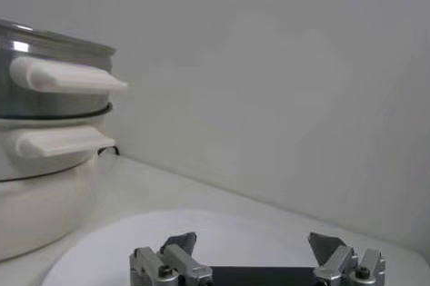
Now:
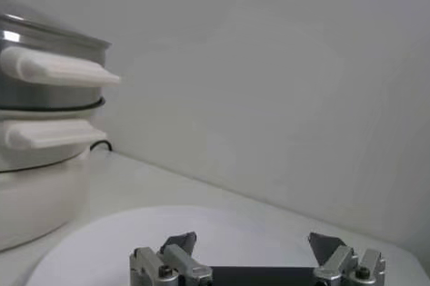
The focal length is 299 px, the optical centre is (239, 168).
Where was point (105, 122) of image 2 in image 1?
[112, 126]
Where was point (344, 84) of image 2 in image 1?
[350, 86]
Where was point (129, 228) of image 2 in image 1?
[137, 233]
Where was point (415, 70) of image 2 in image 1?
[423, 71]
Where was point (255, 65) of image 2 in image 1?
[260, 68]
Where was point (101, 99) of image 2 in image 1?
[108, 105]
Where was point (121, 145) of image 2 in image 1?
[128, 149]
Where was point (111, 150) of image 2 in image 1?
[118, 154]
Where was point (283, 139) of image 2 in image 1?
[289, 141]
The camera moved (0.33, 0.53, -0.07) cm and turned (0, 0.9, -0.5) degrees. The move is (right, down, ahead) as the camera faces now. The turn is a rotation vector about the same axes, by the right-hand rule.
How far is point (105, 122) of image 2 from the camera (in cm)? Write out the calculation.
Same point in image 1: (112, 126)
Lens distortion: small
With the camera's turn undone = (112, 126) rotated by (0, -0.9, 0.5) degrees = (107, 125)
Parallax in y = 125 - 122 = 3 px, too small to triangulate
Depth: about 63.8 cm
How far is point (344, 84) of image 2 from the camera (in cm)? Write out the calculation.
Same point in image 1: (350, 86)
Lens distortion: small
With the camera's turn undone = (350, 86) rotated by (0, -0.9, 0.5) degrees = (345, 87)
Parallax in y = 87 - 84 = 3 px, too small to triangulate
Depth: about 50.3 cm
